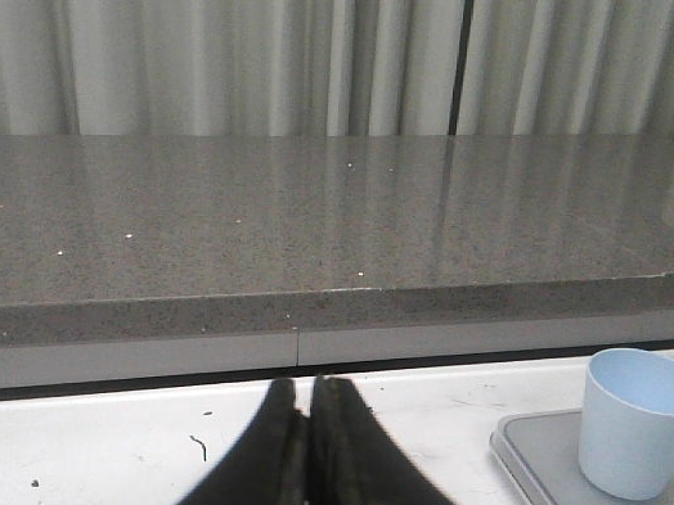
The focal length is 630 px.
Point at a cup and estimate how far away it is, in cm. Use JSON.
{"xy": [636, 452], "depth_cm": 40.9}
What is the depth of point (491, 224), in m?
0.76
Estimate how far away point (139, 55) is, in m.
1.08
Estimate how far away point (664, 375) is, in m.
0.44
